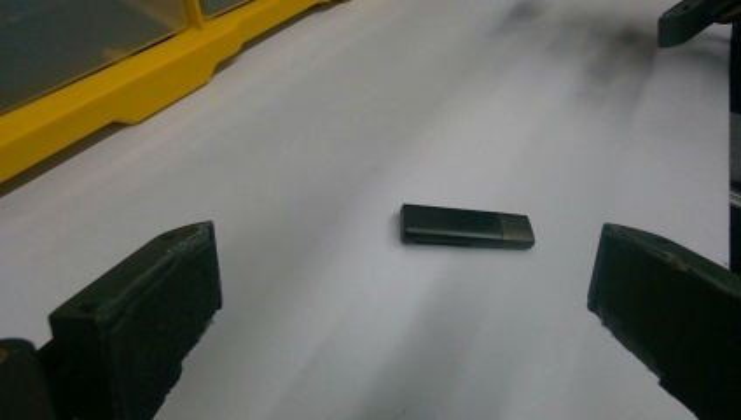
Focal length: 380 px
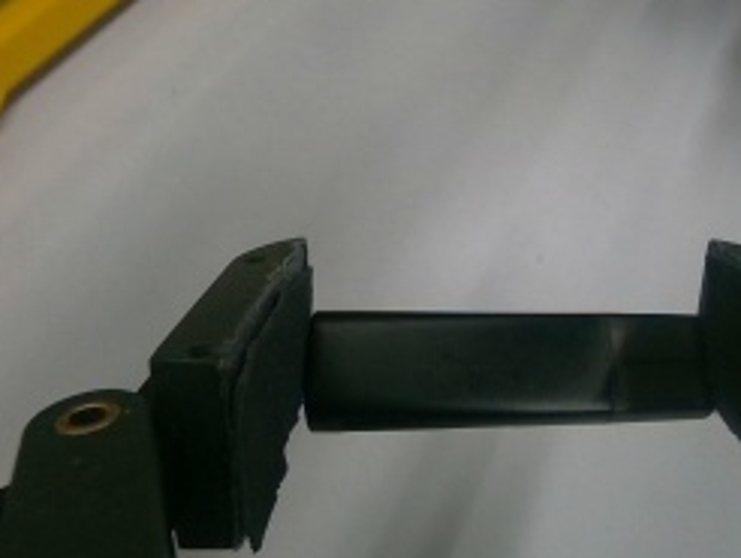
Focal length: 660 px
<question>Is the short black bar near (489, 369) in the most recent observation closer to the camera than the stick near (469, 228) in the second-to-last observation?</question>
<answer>Yes</answer>
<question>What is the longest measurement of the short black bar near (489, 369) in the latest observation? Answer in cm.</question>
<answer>About 5.3 centimeters</answer>
